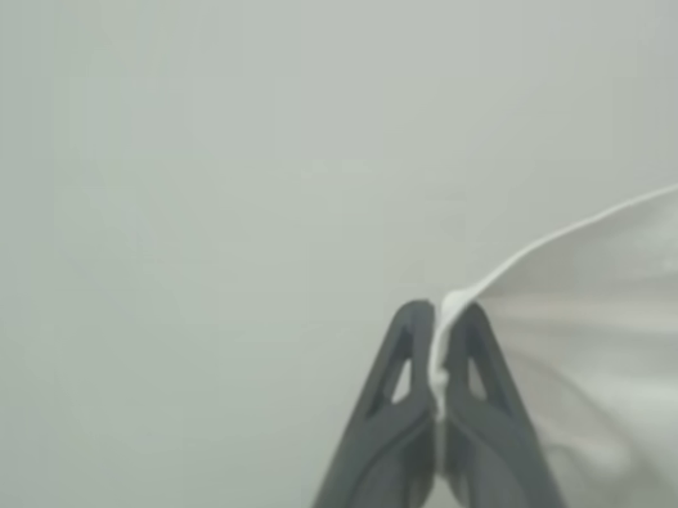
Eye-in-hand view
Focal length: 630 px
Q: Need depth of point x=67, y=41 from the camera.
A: 66.4 cm
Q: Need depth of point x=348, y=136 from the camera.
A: 63.5 cm
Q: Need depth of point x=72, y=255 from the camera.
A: 72.2 cm
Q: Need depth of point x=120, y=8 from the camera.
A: 64.7 cm
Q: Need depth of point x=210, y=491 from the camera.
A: 77.7 cm
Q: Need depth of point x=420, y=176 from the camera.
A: 63.1 cm
